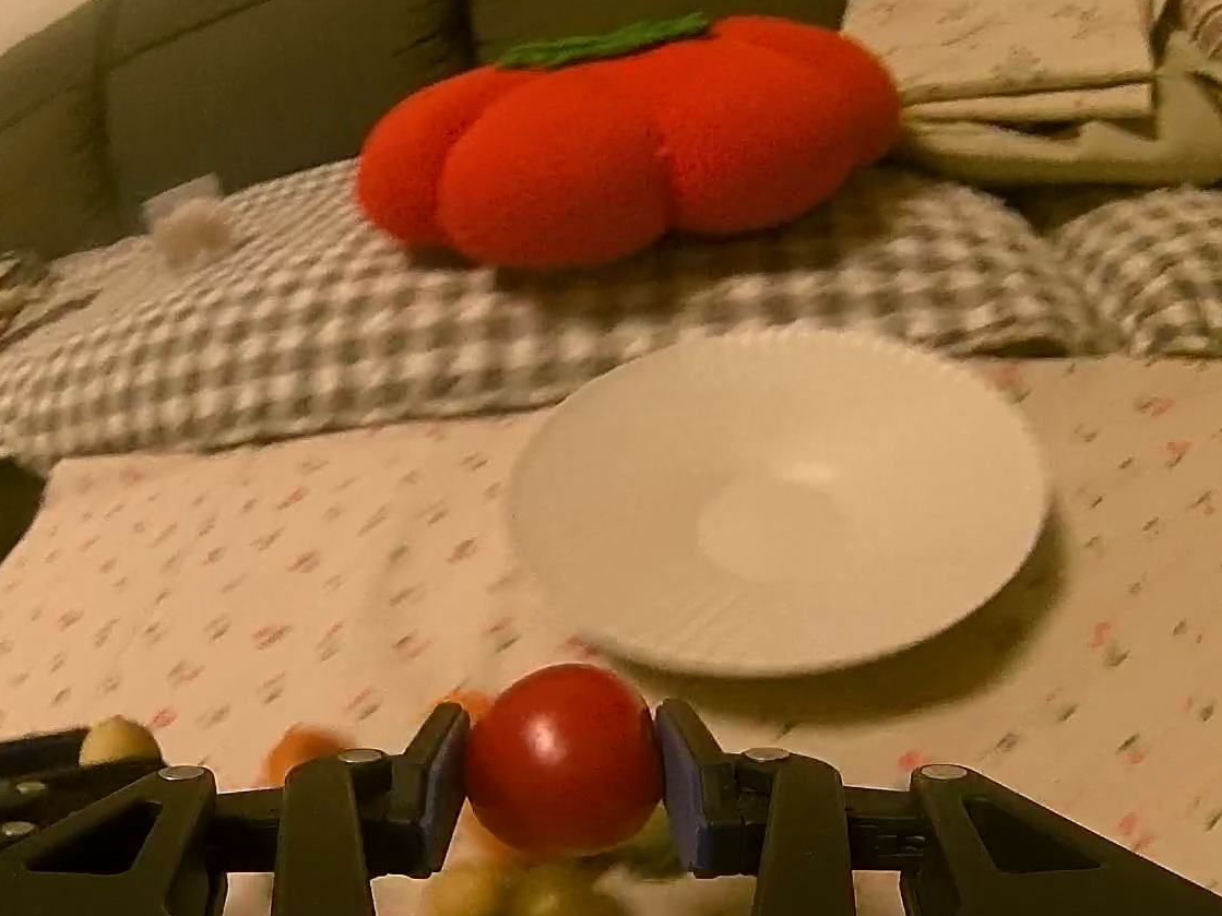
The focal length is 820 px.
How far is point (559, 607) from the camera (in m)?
0.270
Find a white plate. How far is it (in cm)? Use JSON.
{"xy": [749, 501], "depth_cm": 34.6}
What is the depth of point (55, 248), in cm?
100.6
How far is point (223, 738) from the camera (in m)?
0.308
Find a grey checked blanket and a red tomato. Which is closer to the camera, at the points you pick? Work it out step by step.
Grey checked blanket: pixel (319, 323), depth ≈ 48.2 cm
Red tomato: pixel (561, 758), depth ≈ 12.1 cm
Compare the depths: 12.1 < 48.2
Closer: red tomato
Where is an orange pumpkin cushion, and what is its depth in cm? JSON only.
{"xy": [737, 127], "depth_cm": 38.0}
